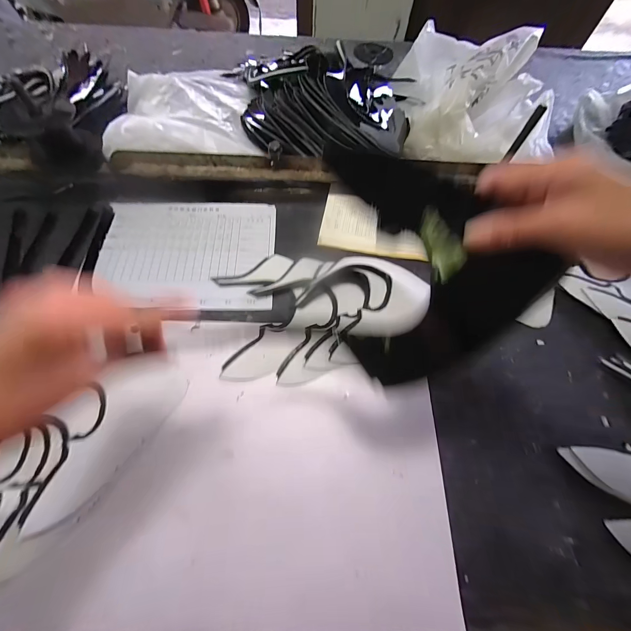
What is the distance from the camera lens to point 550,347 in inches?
16.18

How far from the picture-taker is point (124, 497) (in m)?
0.32

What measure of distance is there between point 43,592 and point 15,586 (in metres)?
0.03

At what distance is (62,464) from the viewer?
0.32 m

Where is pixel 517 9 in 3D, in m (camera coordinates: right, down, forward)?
(1.056, -1.605, 1.546)

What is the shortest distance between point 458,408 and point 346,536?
194 mm

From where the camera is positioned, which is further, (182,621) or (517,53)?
(517,53)

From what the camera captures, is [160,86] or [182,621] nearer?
[182,621]

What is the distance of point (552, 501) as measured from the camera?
33.0cm

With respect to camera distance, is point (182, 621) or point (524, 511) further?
point (524, 511)

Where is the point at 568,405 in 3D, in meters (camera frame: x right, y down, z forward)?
(0.320, 0.113, 0.372)

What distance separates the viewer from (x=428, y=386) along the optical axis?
1.234 feet

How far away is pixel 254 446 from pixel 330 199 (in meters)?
0.41

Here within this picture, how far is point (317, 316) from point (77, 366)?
29.3 centimetres

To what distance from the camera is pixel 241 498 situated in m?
0.32

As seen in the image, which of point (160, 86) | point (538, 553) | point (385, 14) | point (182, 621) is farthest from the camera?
point (385, 14)

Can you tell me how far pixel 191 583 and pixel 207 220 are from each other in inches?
18.92

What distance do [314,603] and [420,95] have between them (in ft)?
2.92

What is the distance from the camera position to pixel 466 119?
50.9 cm

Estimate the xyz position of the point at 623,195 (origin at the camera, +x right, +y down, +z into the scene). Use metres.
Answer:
(0.177, -0.069, 0.170)

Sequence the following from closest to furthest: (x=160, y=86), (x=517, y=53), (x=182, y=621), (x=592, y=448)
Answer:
1. (x=182, y=621)
2. (x=592, y=448)
3. (x=517, y=53)
4. (x=160, y=86)

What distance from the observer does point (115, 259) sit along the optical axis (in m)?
0.46

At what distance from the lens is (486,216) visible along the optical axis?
0.21m
